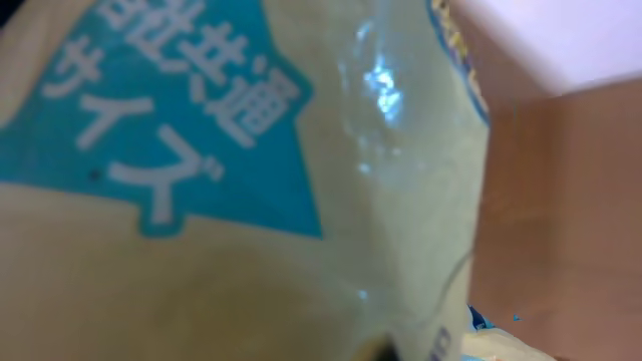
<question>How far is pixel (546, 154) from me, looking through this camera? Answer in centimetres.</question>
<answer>68.2 centimetres.</answer>
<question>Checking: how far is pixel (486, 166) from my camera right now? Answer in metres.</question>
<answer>0.547 metres.</answer>
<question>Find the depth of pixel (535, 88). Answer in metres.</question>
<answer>0.656 metres.</answer>
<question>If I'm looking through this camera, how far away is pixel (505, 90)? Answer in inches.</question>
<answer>23.0 inches.</answer>
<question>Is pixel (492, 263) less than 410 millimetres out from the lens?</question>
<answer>No.</answer>
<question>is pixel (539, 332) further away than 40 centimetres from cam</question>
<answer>Yes.</answer>
